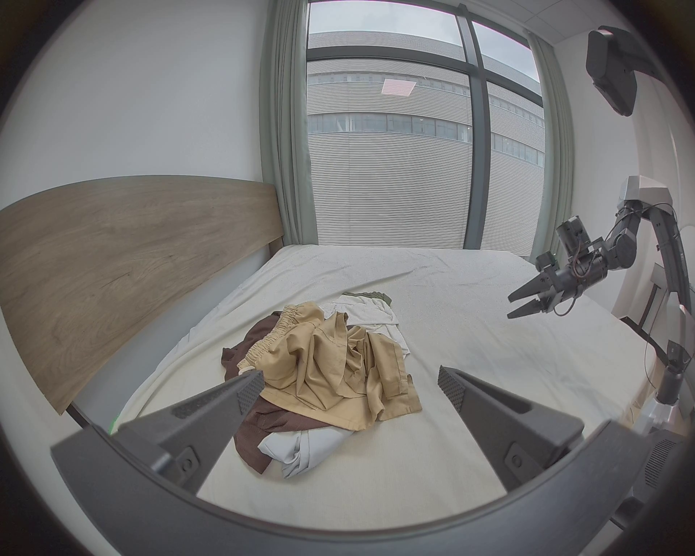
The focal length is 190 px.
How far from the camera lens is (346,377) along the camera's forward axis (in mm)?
328

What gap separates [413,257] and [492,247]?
0.96 metres

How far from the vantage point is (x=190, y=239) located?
519 mm

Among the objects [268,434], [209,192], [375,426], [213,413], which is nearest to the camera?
[213,413]

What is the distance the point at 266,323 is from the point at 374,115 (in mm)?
1584

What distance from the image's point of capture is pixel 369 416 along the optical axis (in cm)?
26.9

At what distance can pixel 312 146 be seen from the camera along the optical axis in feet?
4.10

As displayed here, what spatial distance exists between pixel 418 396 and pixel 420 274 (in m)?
0.66

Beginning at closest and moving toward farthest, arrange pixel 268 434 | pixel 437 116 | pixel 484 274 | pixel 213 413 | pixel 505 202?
pixel 213 413, pixel 268 434, pixel 484 274, pixel 437 116, pixel 505 202

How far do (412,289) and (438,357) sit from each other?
1.201 feet

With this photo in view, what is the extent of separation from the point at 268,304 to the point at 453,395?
643 mm

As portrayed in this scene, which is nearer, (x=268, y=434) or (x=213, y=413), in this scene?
(x=213, y=413)

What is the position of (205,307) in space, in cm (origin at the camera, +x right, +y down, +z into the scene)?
(-53.6, 11.3, 59.6)

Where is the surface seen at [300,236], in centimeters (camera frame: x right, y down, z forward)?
(-35.2, -31.7, 138.3)

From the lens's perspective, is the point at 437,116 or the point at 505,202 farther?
the point at 505,202

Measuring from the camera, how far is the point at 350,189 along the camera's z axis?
4.520 ft

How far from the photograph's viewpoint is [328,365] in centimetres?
29.0

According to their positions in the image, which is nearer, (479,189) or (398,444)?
(398,444)

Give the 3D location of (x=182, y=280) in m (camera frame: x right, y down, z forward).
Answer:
(-0.530, 0.009, 0.483)

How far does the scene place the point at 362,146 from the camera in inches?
49.21

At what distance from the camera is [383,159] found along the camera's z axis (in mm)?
1286

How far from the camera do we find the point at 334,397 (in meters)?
0.28

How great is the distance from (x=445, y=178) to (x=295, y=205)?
121.7 centimetres
